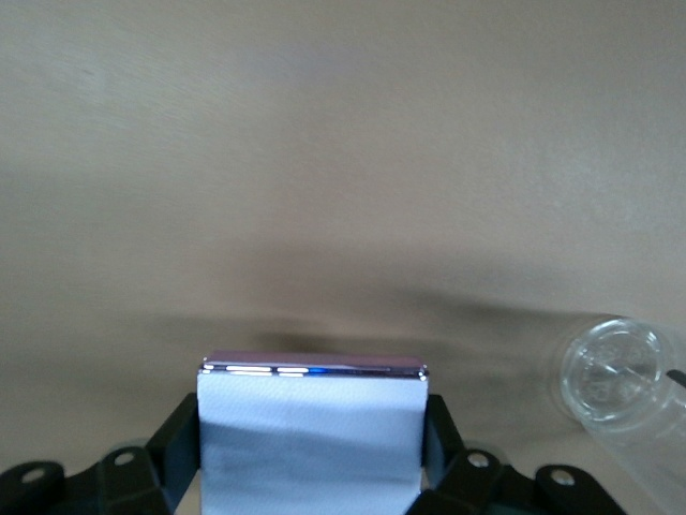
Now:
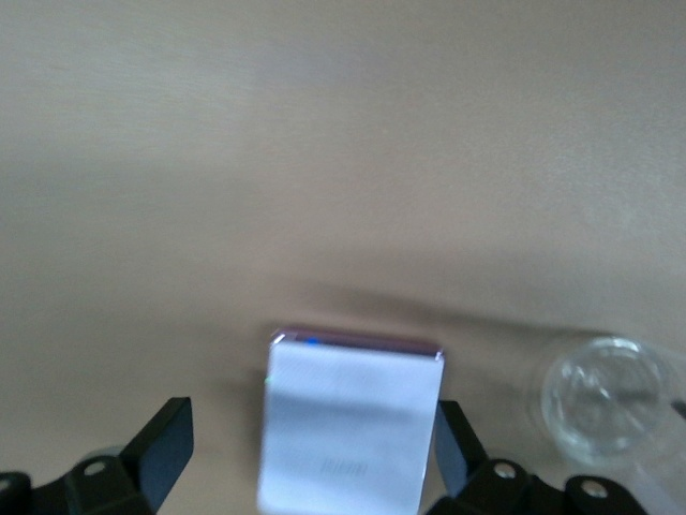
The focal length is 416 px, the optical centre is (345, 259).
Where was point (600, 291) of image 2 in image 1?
[608, 278]
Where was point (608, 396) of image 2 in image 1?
[614, 371]
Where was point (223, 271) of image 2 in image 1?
[267, 276]
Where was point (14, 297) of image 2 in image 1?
[44, 313]
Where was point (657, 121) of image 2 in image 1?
[652, 128]
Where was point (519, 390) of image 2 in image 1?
[540, 371]
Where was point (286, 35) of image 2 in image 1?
[328, 48]
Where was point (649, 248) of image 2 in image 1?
[647, 238]
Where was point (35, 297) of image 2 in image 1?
[68, 312]
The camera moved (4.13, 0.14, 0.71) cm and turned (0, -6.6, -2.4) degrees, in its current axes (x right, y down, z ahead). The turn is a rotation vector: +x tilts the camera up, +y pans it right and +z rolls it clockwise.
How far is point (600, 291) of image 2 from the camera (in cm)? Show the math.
Same point in image 1: (608, 278)
Lens distortion: small
Without the rotation = (608, 278) rotated by (0, 6.6, 2.4) degrees = (680, 293)
Disparity in x = 680 − 600 = 80 px
Pixels from centre = 680 − 345 = 335 px
Depth = (focal length × move right − pixels from centre × move ahead) ÷ disparity = (416 × 4.13 − 335 × 0.71) ÷ 80 = (1718.08 − 237.85) ÷ 80 = 1480.23 ÷ 80 = 18.5 cm
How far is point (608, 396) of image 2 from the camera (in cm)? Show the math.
Same point in image 1: (614, 371)
Lens distortion: small
Without the rotation = (614, 371) rotated by (0, 6.6, 2.4) degrees = (682, 394)
Disparity in x = 682 − 608 = 74 px
Pixels from centre = 682 − 345 = 337 px
Depth = (focal length × move right − pixels from centre × move ahead) ÷ disparity = (416 × 4.13 − 337 × 0.71) ÷ 74 = (1718.08 − 239.27) ÷ 74 = 1478.81 ÷ 74 = 20.0 cm
